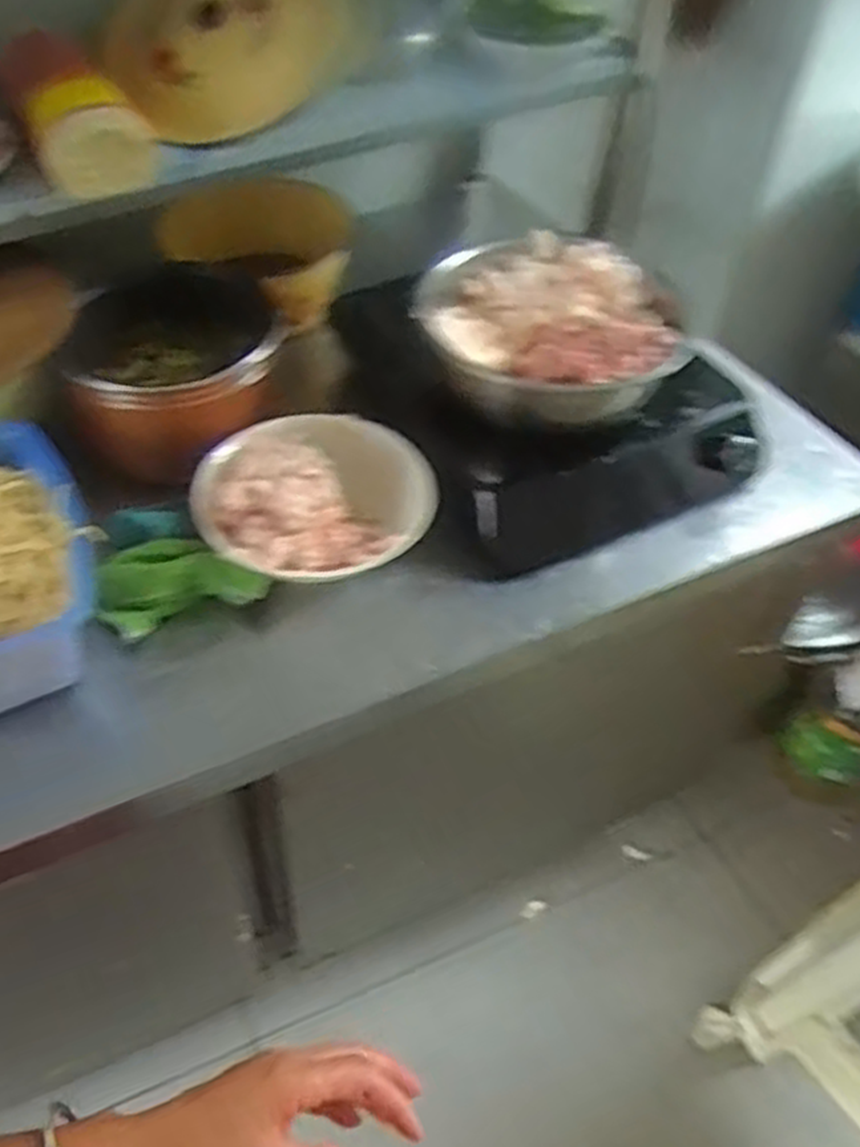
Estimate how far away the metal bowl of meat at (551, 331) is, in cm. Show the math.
Opposite edges: (420, 331), (681, 331)
True size ≈ 26.9 cm
Size in the image = 681 - 420 = 261 px
Focal length ≈ 920 px
Distance from the camera = focal length × true size / size in the image = 920 × 26.9 / 261 = 94.8 cm
